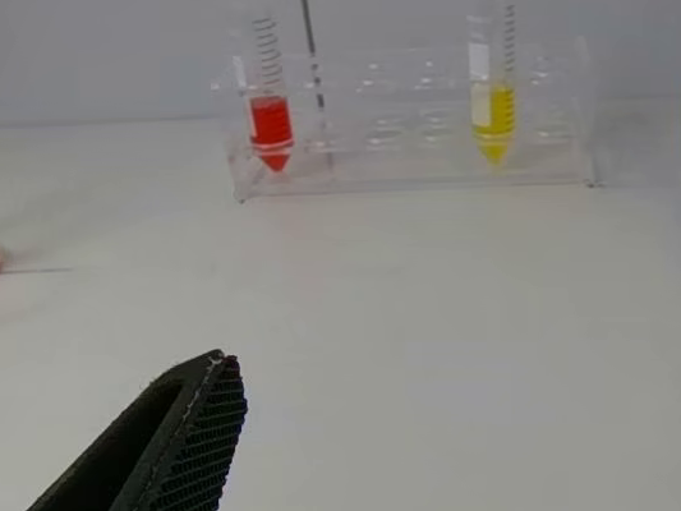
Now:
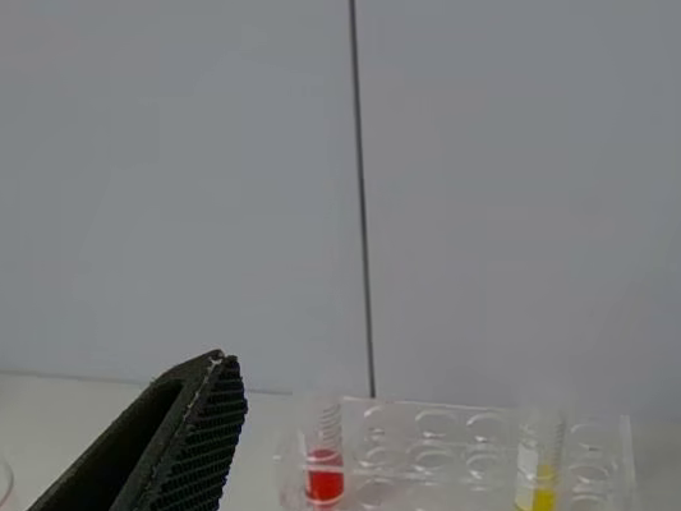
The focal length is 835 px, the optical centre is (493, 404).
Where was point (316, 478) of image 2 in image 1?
[261, 117]
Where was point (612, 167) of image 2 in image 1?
out of view
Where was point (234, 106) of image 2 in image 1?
out of view
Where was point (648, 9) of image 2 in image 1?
out of view
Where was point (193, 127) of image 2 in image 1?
out of view
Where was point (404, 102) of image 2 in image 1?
out of view
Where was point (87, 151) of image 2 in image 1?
out of view
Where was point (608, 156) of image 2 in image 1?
out of view
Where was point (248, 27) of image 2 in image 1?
out of view
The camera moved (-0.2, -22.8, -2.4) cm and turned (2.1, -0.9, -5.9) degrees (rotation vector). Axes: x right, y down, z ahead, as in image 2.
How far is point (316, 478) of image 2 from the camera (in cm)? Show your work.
Match in image 1: (261, 117)
Lens distortion: small
Without the rotation = (261, 117) rotated by (-2.1, 0.9, 5.9) degrees = (306, 131)
Parallax in y = 131 − 478 = -347 px
Pixels from centre = 131 − 404 = -273 px
Depth = (focal length × move down − pixels from centre × move ahead) / parallax = (835 × (-22.8) − (-273) × (-2.4)) / (-347) = (-19038 − 655.2) / (-347) = -19693.2 / (-347) = 56.8 cm
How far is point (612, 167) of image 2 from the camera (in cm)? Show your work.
Match in image 1: out of view, so can't triangulate
Estimated depth ≈ 59.0 cm
